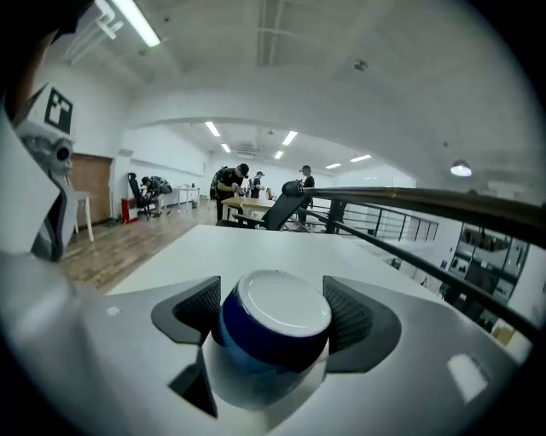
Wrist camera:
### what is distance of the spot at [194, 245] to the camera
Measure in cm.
About 30.0 cm.

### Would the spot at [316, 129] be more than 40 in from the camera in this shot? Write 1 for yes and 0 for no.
1

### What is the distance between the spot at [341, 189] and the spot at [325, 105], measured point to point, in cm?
It comes to 233.0 cm.

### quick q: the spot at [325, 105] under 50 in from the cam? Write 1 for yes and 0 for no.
0

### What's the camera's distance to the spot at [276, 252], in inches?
Looks like 13.2 in.

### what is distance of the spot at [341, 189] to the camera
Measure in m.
I'd say 0.741 m.

